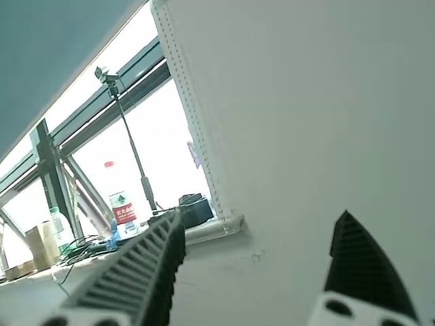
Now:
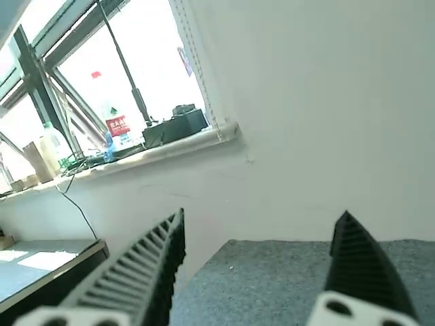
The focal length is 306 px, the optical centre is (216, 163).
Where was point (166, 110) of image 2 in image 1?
[172, 199]
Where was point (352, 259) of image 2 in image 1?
on the gripper
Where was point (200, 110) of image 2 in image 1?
[206, 200]
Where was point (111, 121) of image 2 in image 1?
[118, 209]
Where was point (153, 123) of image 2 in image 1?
[159, 212]
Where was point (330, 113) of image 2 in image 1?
[337, 209]
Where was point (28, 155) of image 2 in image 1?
[29, 240]
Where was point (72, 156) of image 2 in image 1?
[74, 243]
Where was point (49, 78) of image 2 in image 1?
[63, 164]
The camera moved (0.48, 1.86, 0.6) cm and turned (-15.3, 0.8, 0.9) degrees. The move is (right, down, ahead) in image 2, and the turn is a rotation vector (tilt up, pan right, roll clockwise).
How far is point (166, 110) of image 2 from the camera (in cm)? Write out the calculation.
In image 1: (172, 199)
Lens distortion: small
Without the rotation = (172, 199) rotated by (15.3, -0.8, -0.9) degrees = (167, 117)
Shift in y = 117 - 110 = 7 px, too small to triangulate
Depth by eye ≈ 85.9 cm
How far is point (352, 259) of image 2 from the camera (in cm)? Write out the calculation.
In image 1: it moves with the camera, so can't triangulate
Depth by eye ≈ 9.4 cm
